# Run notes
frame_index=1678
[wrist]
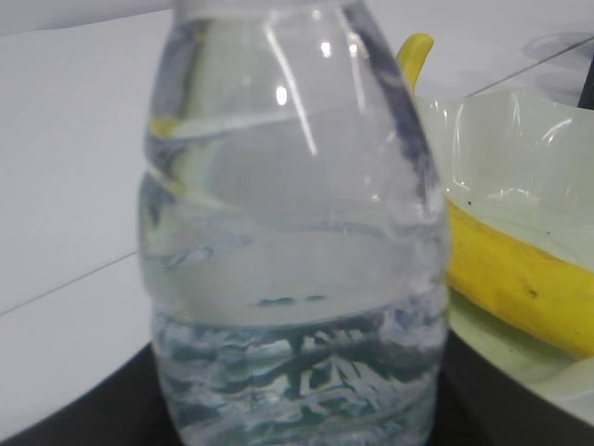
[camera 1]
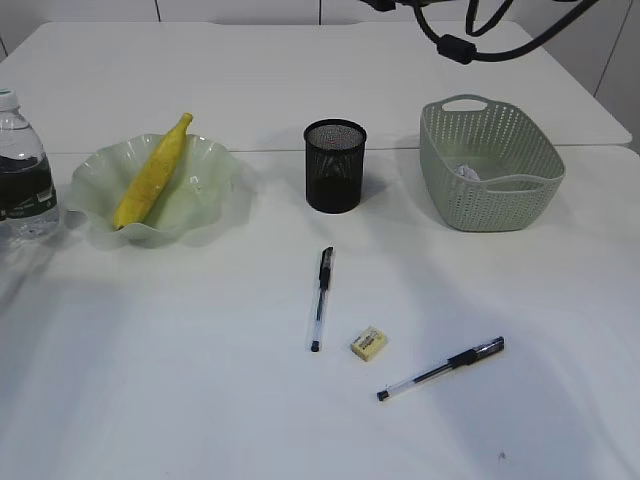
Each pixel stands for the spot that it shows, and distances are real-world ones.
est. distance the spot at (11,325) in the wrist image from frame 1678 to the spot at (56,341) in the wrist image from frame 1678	29 mm.
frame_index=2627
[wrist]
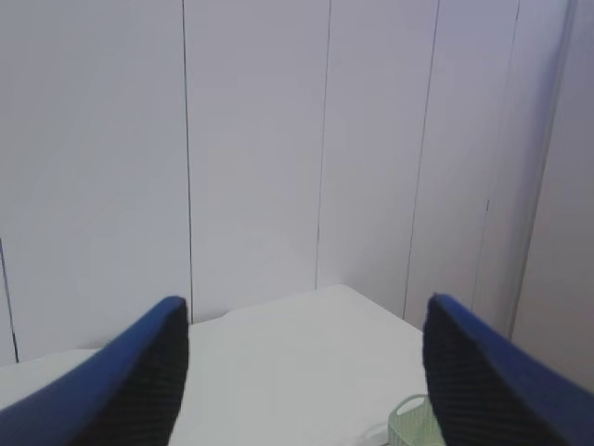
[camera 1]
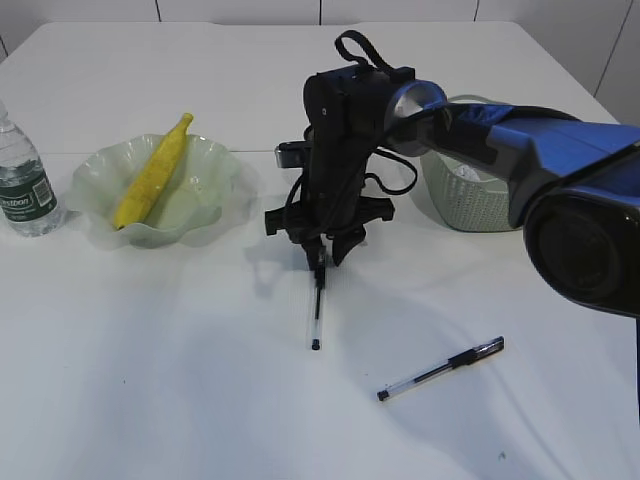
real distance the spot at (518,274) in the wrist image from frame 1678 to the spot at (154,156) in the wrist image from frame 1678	278 mm.
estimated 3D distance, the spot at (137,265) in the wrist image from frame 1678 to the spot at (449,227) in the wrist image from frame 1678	172 mm.
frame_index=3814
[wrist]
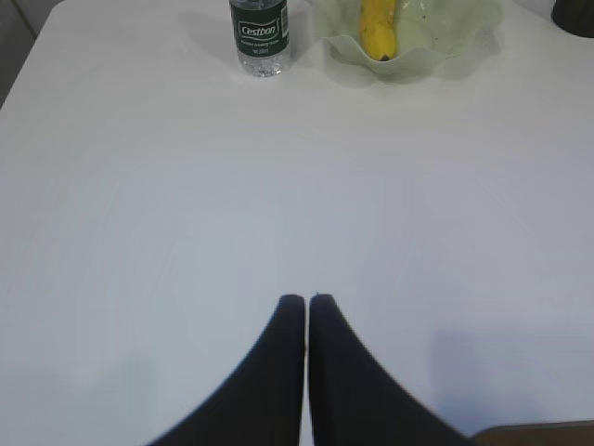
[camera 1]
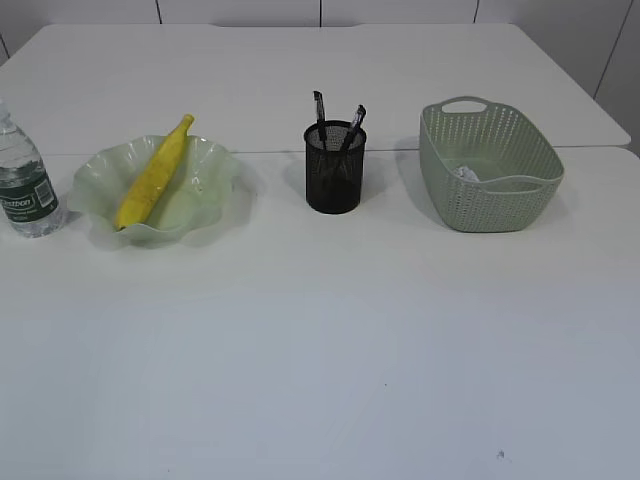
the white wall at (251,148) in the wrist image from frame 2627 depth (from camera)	1180 mm.
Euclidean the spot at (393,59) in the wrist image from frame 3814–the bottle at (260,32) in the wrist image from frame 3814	141 mm.
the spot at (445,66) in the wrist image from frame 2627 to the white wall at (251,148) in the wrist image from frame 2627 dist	701 mm.
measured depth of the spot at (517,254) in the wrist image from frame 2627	1979 mm.
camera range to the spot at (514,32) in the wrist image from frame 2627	1564 mm.
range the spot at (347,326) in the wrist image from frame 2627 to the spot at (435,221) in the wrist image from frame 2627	608 mm.
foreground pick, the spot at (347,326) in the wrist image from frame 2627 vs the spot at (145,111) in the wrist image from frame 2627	The spot at (145,111) in the wrist image from frame 2627.
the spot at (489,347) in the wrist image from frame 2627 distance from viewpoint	90 mm.
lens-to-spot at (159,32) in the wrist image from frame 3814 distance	575 mm.
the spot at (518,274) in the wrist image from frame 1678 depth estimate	196 mm.
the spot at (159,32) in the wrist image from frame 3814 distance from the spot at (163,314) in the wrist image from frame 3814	381 mm.
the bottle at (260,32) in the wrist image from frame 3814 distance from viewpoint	477 mm.
